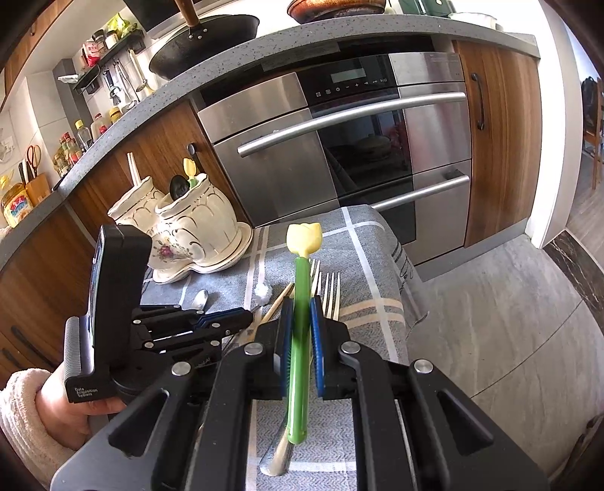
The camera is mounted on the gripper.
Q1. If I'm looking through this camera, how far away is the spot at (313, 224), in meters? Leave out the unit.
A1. 0.160

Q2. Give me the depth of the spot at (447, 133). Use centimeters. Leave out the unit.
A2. 41.5

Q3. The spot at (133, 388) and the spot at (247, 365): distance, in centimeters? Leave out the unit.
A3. 8.7

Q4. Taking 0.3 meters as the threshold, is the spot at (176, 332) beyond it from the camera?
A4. No.

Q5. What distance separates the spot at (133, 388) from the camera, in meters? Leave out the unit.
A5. 0.086

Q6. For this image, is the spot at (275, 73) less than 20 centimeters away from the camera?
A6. No.

